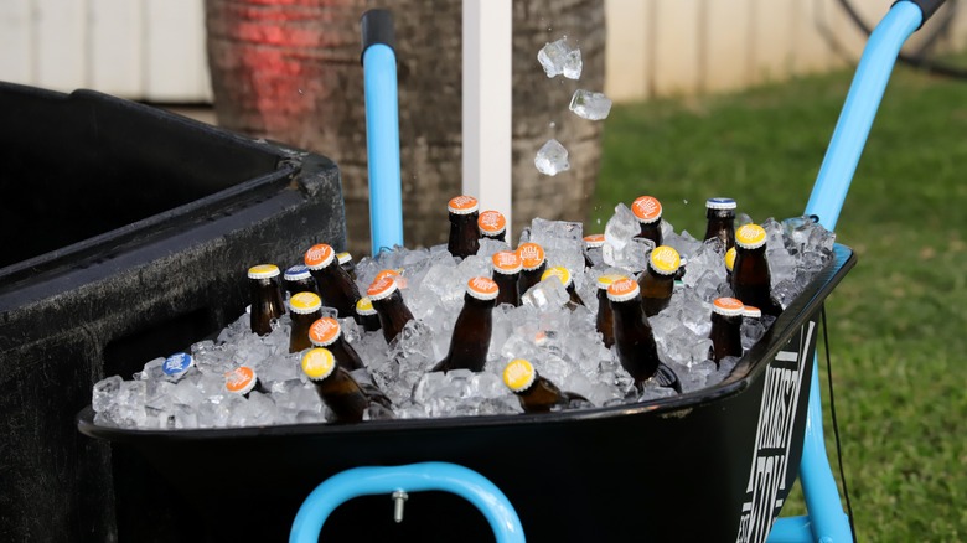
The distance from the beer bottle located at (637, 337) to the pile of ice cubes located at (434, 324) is 0.19 metres.
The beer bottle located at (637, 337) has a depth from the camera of 1.65 metres.
